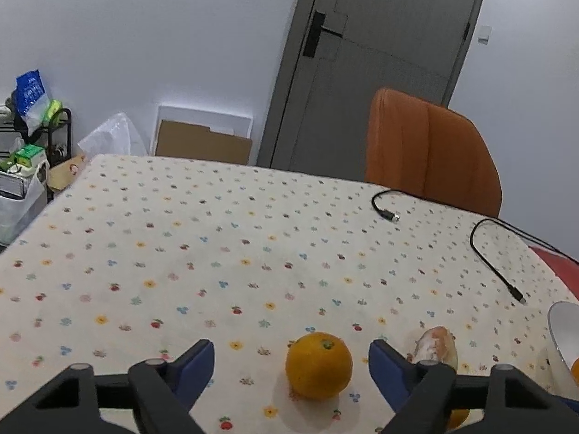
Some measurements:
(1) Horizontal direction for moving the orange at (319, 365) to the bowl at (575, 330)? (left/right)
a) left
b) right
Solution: b
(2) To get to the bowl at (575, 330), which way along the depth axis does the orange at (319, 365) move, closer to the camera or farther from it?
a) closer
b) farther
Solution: b
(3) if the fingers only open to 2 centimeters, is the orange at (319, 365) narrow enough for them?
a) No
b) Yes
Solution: a
